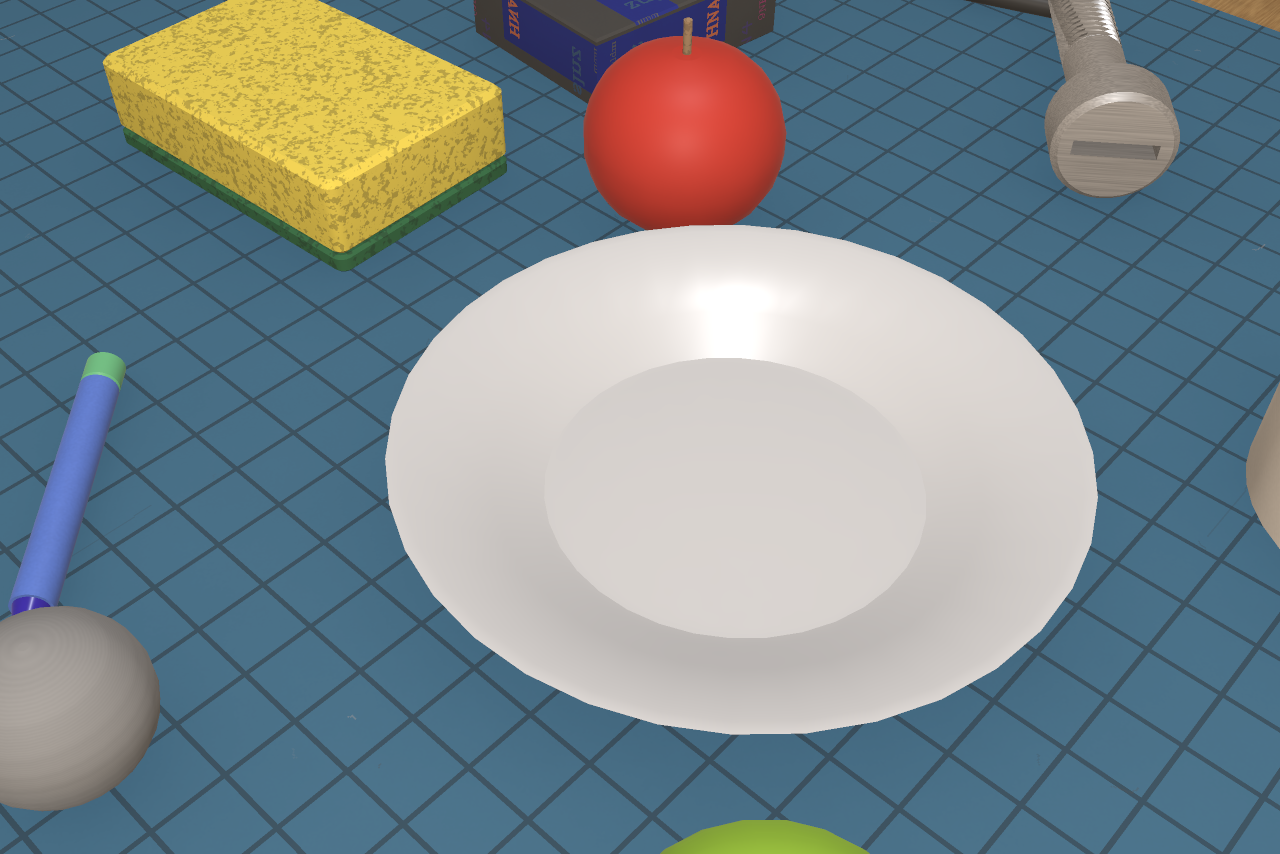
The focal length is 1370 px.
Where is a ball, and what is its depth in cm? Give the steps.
Position in the image: (71, 707)
Edge pixels: (80, 608), (80, 804)
Apparent size = 804 − 608 = 196 px
Physical size ≈ 3.7 cm
Depth = focal length × physical size / apparent size = 1370 × 3.7 / 196 = 25.9 cm
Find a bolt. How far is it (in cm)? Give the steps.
Position in the image: (1105, 108)
Edge pixels: (1052, 99), (1169, 99)
Apparent size = 1169 − 1052 = 117 px
Physical size ≈ 3.4 cm
Depth = focal length × physical size / apparent size = 1370 × 3.4 / 117 = 39.8 cm
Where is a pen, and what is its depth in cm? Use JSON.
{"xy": [68, 486], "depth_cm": 32.9}
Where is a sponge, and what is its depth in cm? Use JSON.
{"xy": [310, 122], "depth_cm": 40.4}
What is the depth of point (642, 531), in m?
0.33
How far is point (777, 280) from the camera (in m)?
0.38
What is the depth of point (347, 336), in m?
0.38
